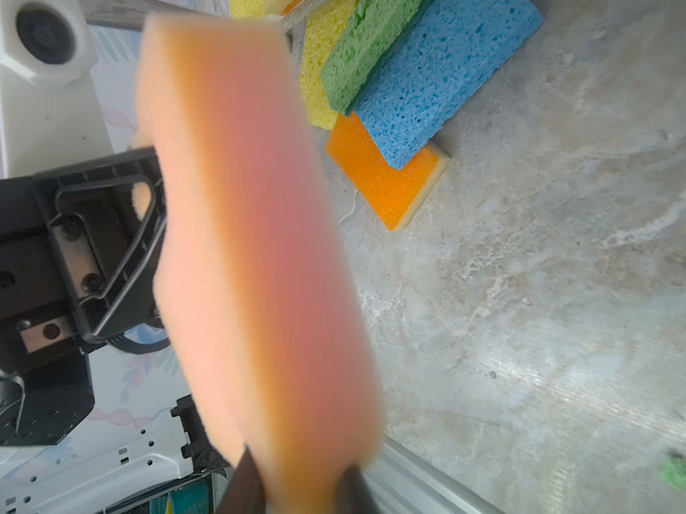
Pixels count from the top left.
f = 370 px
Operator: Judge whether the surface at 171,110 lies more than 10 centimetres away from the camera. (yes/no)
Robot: No
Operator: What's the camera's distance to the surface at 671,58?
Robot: 20.4 centimetres, roughly.
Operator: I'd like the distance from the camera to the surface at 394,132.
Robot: 28.7 centimetres or so.
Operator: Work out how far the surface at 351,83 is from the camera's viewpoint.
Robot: Looks like 29.0 centimetres.
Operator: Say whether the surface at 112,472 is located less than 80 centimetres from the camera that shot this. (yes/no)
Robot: Yes
